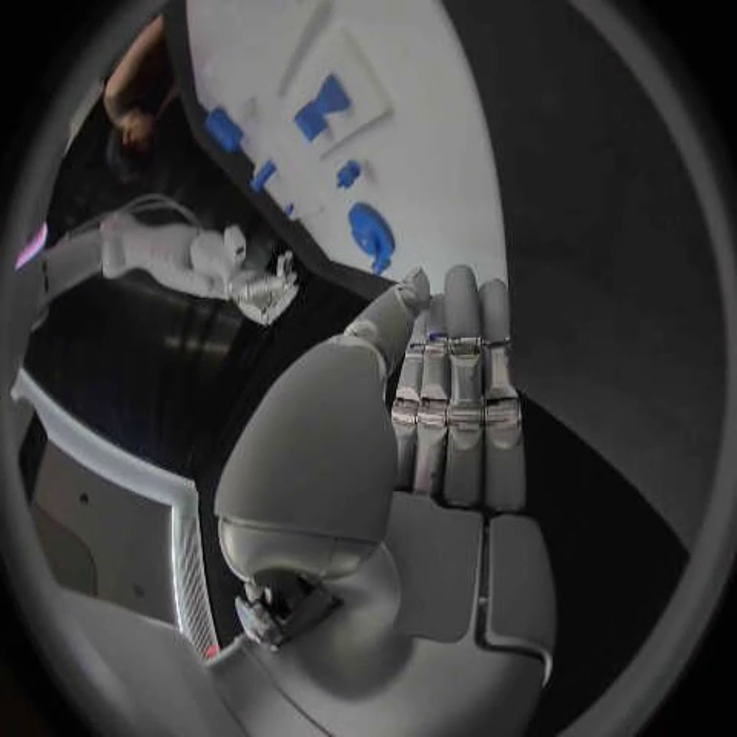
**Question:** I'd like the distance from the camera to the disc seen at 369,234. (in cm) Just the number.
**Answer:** 20.3

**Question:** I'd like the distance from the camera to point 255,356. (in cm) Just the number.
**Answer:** 137.6

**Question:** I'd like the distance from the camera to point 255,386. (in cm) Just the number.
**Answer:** 131.8

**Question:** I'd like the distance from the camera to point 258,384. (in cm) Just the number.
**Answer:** 130.1

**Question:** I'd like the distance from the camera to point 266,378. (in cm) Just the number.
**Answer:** 126.9

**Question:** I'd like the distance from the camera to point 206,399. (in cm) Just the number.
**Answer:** 125.0

